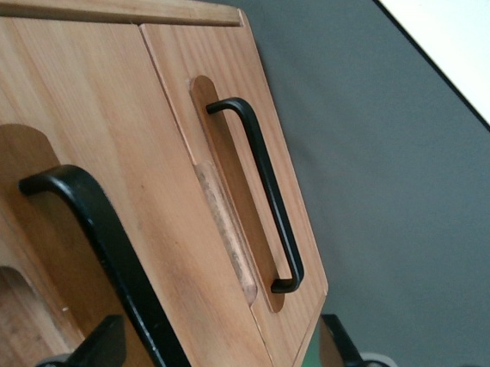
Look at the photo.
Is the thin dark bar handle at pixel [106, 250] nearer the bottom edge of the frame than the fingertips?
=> no
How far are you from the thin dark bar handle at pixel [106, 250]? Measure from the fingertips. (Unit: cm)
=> around 6.3 centimetres
